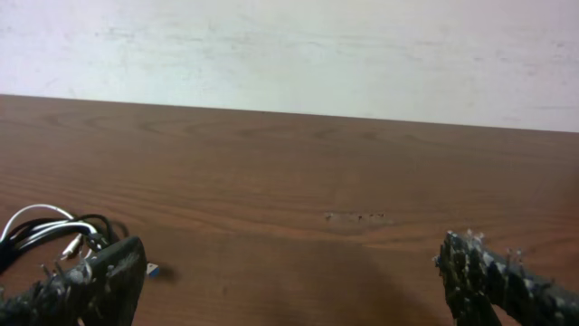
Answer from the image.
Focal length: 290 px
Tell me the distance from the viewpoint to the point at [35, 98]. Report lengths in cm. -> 65.9 cm
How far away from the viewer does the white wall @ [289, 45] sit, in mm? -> 555 mm
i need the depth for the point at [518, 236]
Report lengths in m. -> 0.333 m
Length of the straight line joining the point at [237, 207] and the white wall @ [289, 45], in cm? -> 34.2 cm
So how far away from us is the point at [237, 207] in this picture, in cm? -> 36.6 cm
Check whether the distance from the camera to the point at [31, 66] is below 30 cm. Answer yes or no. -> no
